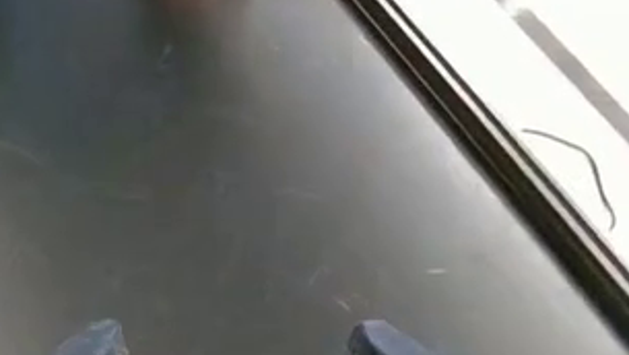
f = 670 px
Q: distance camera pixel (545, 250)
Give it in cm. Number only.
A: 51.7
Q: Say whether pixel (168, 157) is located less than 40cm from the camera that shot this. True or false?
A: false
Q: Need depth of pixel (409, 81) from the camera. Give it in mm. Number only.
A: 575
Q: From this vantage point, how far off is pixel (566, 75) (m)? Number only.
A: 1.889
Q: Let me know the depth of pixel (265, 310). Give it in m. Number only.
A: 0.437
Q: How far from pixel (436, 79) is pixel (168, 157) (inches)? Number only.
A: 8.8
